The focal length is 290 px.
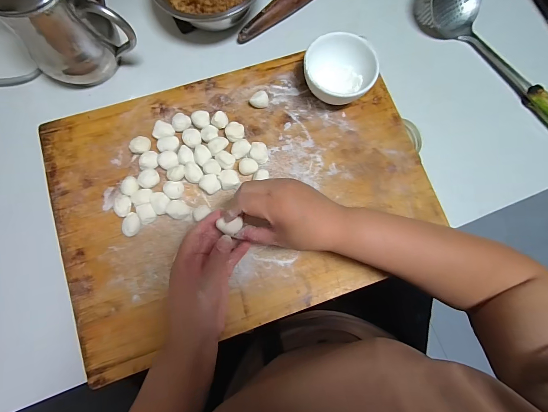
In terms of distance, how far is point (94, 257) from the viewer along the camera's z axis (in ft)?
1.248

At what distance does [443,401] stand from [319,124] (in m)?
0.340

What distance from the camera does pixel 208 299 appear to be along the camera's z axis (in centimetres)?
29.2

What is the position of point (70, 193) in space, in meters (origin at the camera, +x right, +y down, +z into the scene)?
(-0.273, -0.016, 0.393)

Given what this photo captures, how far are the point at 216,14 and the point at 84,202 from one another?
12.84 inches

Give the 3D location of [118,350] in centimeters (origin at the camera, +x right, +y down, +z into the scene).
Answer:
(-18.9, 17.6, 35.8)

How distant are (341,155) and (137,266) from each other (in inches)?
12.32

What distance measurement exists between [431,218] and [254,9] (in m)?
0.424

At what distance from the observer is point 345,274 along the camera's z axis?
0.386m

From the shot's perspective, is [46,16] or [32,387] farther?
[32,387]

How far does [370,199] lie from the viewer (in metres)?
0.406

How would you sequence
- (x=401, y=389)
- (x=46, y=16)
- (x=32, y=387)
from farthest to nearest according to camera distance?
1. (x=32, y=387)
2. (x=46, y=16)
3. (x=401, y=389)

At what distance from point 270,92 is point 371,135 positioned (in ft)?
0.527

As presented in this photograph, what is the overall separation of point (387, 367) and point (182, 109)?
0.398 meters

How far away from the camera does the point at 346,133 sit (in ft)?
1.397

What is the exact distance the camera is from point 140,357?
1.177 feet

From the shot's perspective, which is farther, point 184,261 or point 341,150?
point 341,150

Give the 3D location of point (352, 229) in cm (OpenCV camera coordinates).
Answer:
(8.0, 2.5, 30.2)

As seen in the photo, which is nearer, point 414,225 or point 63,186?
point 414,225

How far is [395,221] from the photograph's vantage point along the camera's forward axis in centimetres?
31.0

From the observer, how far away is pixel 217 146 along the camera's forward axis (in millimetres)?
392

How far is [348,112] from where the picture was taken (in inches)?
17.05

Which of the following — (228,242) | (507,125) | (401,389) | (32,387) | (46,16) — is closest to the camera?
(401,389)
